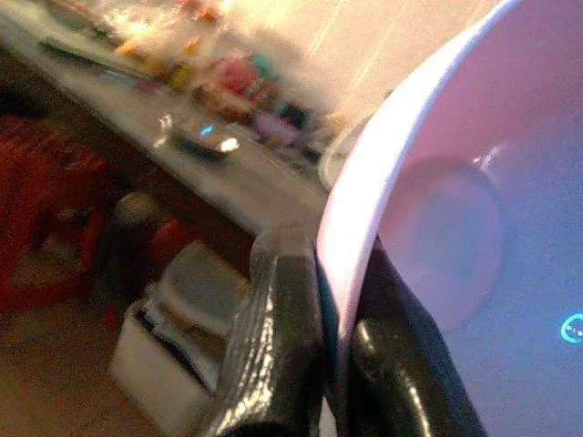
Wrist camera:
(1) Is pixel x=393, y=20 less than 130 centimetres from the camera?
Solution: Yes
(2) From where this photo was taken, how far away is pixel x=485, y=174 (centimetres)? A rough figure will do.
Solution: 13 centimetres or so.
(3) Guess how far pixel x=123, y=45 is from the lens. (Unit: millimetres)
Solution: About 986 millimetres.
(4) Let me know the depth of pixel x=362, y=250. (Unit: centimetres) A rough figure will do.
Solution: Roughly 6 centimetres.
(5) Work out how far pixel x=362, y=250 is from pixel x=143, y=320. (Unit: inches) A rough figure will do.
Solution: Looks like 37 inches.
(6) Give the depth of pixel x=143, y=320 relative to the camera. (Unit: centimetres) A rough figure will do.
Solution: About 88 centimetres.
